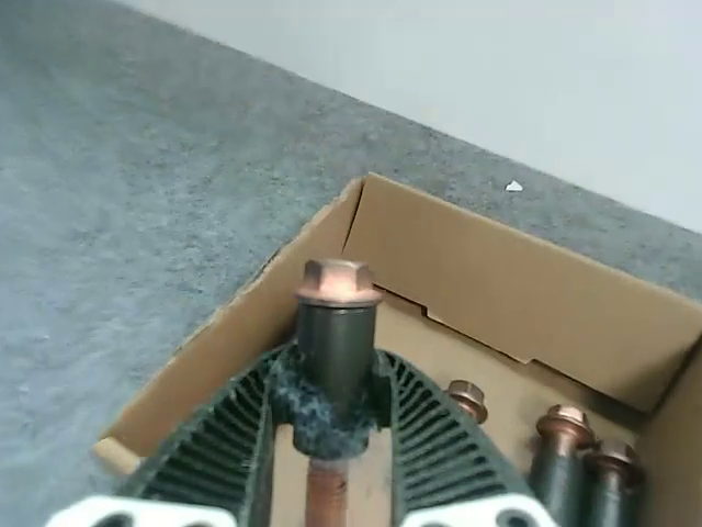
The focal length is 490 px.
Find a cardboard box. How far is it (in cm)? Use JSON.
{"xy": [494, 306], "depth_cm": 21.3}
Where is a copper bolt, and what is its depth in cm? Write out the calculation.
Position in the image: (464, 392)
Opposite edges: (452, 381), (487, 414)
Apparent size = √((487 - 452)² + (414 - 381)²) = 48 px
Physical size ≈ 1.7 cm
Depth = focal length · physical size / apparent size = 490 · 1.7 / 48 = 17.4 cm
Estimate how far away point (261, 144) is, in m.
0.330
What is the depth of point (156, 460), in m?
0.083
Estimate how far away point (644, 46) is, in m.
0.267
